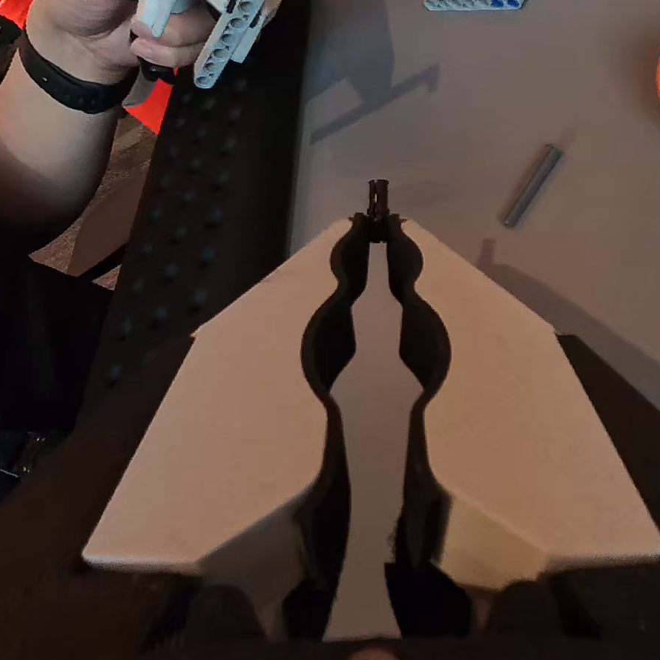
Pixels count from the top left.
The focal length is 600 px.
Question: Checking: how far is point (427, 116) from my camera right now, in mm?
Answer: 240

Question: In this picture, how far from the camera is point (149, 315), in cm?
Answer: 27

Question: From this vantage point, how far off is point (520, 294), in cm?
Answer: 18

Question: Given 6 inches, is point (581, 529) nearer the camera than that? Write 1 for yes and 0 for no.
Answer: 1

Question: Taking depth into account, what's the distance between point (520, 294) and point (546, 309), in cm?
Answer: 1

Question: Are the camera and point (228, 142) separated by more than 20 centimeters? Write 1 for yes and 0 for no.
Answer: 1

